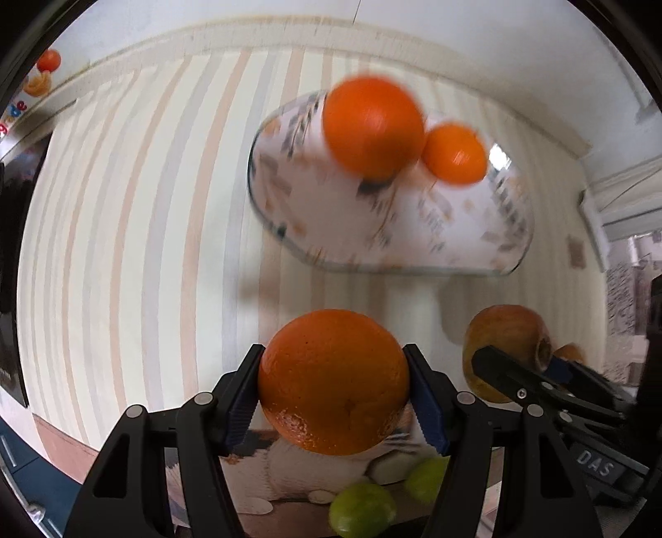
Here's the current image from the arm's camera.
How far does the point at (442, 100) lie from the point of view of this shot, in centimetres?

Approximately 23.9 centimetres

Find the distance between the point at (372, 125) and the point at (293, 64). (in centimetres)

Approximately 18.2 centimetres

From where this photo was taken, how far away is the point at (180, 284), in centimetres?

Approximately 17.7 centimetres

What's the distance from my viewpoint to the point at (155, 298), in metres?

Approximately 0.172 metres

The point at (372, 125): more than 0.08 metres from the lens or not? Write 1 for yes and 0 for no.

1

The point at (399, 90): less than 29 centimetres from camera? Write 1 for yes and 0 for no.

1

